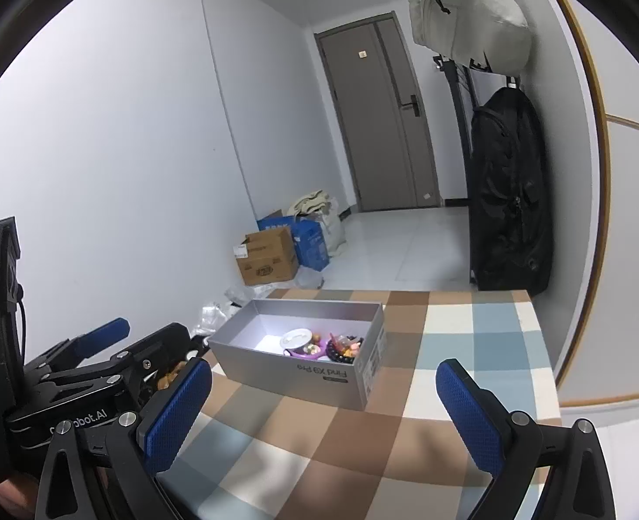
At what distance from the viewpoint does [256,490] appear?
0.15 metres

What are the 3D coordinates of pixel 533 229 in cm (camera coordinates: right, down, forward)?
(38.2, -6.5, 36.9)

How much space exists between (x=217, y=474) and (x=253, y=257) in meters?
1.12

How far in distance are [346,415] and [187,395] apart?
185 millimetres

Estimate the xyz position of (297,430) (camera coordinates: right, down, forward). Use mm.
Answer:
(-21, 156, 213)

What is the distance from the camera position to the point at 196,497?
5.75 inches

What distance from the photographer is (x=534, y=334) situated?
22.6cm

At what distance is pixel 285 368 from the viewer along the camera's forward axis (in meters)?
0.23

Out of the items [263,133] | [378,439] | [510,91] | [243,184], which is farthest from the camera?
[263,133]

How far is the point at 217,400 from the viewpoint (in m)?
0.27

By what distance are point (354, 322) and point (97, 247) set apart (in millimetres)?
959

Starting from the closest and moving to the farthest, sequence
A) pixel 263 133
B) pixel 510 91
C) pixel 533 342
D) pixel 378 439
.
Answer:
1. pixel 378 439
2. pixel 533 342
3. pixel 510 91
4. pixel 263 133

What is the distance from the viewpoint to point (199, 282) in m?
1.15

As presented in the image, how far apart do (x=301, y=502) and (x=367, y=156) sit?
2634 millimetres

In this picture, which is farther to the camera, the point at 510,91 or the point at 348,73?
the point at 348,73

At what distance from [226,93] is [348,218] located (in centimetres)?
165.8

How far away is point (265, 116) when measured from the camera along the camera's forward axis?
1574 millimetres

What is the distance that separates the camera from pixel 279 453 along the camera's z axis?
19.0 cm

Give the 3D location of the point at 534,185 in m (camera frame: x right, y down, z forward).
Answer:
(0.373, -0.140, 0.346)

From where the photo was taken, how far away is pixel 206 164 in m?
1.18

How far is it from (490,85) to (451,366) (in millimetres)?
1116

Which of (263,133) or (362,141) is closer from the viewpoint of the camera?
(263,133)

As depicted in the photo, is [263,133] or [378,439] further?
[263,133]
